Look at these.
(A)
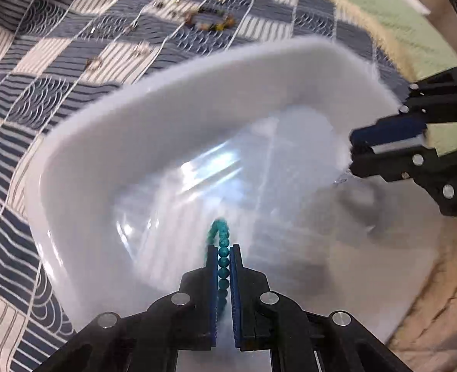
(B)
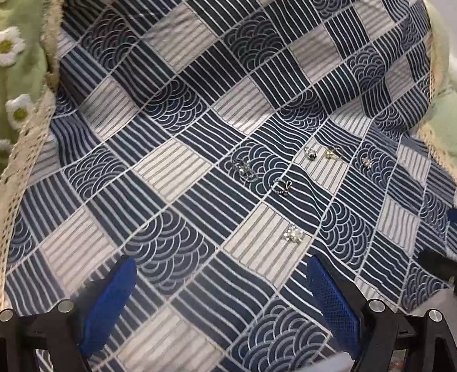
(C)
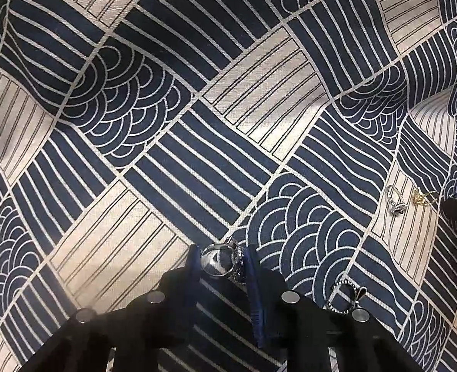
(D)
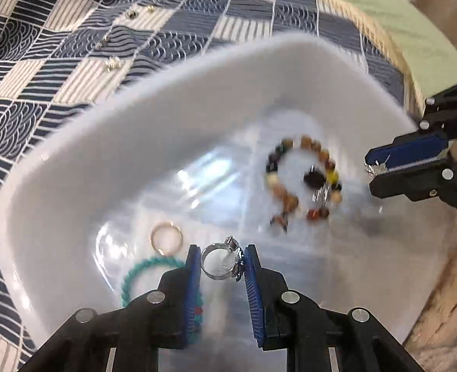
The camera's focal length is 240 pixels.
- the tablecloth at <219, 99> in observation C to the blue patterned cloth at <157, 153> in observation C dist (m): 0.054
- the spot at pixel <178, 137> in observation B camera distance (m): 0.315
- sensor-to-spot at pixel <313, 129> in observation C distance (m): 0.160
